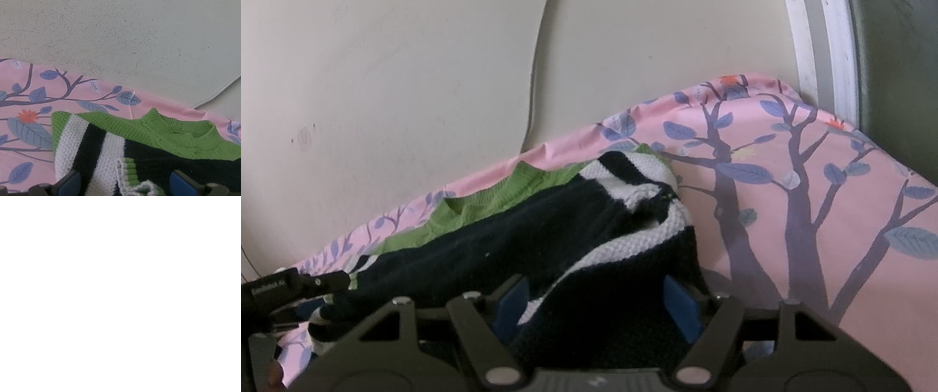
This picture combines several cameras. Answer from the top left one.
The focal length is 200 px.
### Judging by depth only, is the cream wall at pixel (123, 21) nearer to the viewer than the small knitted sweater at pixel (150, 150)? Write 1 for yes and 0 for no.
0

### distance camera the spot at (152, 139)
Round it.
25 centimetres

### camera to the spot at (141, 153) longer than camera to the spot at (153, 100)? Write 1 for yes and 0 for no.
0

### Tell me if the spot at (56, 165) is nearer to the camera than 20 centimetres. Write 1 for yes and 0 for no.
1

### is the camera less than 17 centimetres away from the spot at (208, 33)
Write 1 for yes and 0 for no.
0

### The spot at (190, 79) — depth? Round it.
35 centimetres

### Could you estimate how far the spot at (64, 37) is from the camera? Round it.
29 centimetres

